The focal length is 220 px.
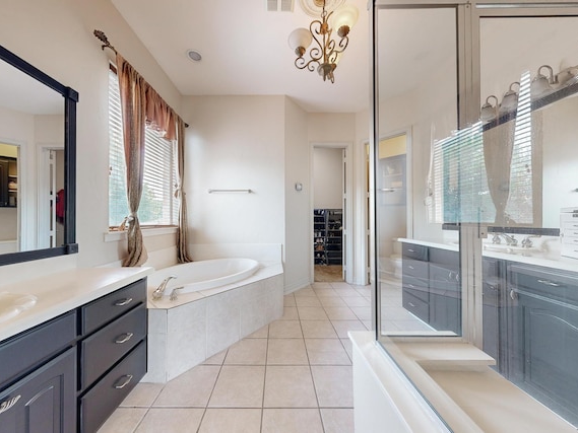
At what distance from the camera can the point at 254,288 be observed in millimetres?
2140

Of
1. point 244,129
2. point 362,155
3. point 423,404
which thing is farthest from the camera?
point 362,155

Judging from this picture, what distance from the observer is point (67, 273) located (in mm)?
1252

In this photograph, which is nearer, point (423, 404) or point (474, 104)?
point (423, 404)

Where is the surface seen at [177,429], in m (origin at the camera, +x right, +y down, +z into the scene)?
(-0.60, 1.13, 1.15)

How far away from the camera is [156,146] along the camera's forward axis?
100 inches

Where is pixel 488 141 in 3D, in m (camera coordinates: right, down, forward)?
(1.01, -0.38, 1.21)

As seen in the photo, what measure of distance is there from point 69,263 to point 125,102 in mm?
1333

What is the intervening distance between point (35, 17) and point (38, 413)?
1.89 metres

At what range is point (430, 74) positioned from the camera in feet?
5.45

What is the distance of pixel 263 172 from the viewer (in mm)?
3120

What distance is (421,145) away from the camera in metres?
1.75

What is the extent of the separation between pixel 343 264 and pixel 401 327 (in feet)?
9.21

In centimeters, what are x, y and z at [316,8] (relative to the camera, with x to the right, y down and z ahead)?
(21, -170, 184)

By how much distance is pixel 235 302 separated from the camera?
1930 millimetres

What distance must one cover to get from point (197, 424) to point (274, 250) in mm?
2063

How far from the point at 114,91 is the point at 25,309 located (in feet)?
5.95

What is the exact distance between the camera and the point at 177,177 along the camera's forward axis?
2.84 m

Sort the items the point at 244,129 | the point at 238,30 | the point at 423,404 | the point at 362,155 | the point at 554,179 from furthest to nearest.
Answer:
the point at 362,155, the point at 244,129, the point at 238,30, the point at 554,179, the point at 423,404

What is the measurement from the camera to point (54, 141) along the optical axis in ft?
4.00

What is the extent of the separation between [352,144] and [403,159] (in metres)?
2.13

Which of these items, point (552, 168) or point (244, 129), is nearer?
point (552, 168)

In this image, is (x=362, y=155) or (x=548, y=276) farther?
(x=362, y=155)
